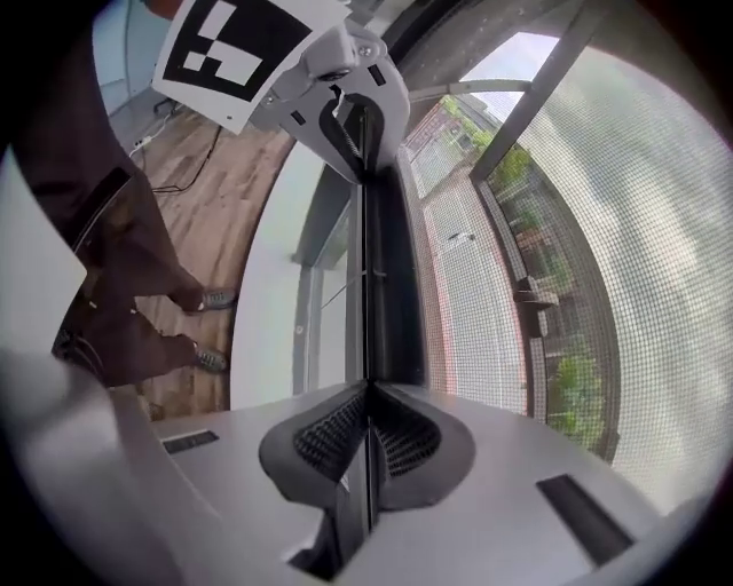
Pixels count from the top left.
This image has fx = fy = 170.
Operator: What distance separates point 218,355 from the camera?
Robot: 26.3 inches
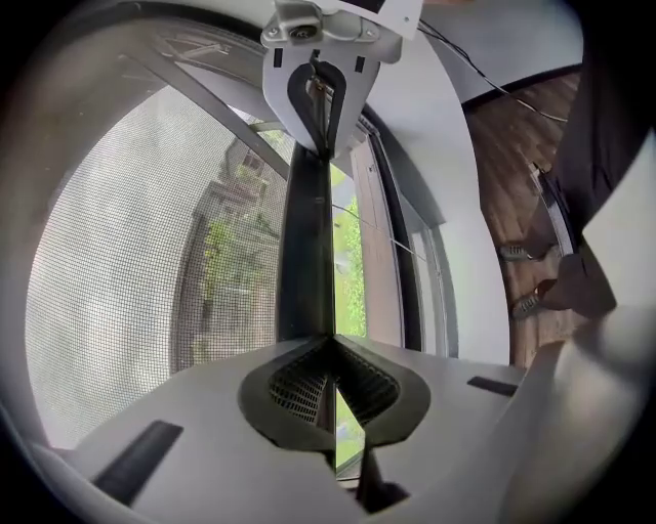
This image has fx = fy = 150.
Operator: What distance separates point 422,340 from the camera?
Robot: 8.7 inches
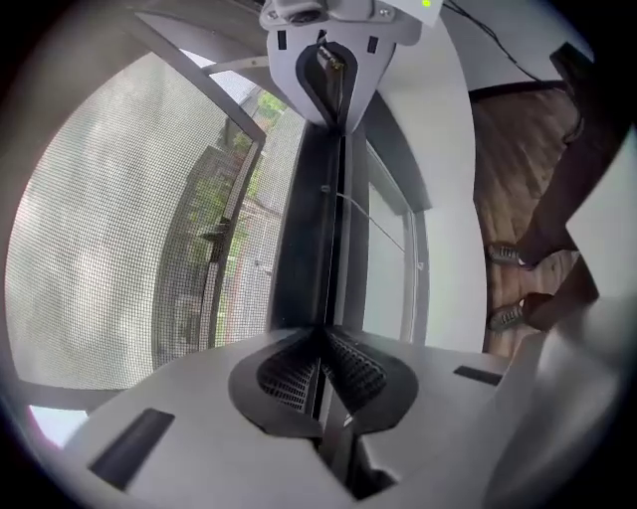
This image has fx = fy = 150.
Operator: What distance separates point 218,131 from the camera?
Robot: 12.1 inches
